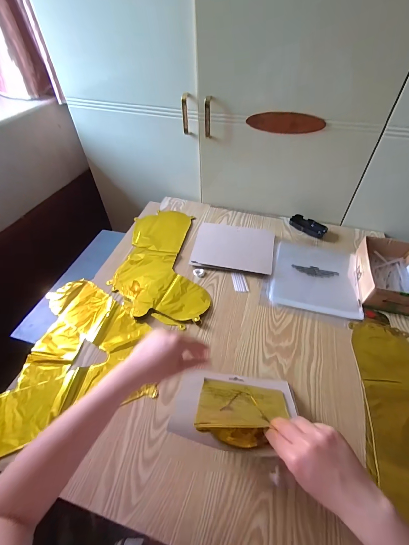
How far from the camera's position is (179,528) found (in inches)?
14.40

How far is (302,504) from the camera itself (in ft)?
1.249

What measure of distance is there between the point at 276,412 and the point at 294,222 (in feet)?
1.850

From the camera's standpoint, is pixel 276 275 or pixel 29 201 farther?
pixel 29 201

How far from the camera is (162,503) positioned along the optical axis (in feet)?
1.262

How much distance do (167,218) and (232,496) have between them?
0.710m

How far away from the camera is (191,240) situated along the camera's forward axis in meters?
0.772

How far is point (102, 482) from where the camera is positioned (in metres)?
0.403

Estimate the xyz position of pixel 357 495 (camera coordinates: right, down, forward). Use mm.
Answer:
(158, 230, 266)

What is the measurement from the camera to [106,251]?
0.856 meters

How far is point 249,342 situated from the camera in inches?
21.92

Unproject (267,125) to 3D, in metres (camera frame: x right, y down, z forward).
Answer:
(0.164, -0.383, 0.673)

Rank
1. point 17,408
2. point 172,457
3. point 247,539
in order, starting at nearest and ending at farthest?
point 247,539 → point 172,457 → point 17,408

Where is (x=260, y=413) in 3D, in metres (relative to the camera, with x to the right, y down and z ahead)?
(0.086, 0.218, 0.397)

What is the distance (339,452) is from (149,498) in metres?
0.288

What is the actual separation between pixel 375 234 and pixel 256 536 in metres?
0.792

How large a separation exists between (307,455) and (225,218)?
2.240 feet

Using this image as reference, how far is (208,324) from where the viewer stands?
1.929 feet

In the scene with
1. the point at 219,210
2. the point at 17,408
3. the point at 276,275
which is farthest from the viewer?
the point at 219,210

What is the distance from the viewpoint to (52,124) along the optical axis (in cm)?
100.7

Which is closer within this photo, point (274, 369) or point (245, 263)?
point (274, 369)

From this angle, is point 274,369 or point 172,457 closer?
point 172,457

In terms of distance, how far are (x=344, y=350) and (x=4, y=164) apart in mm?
1216
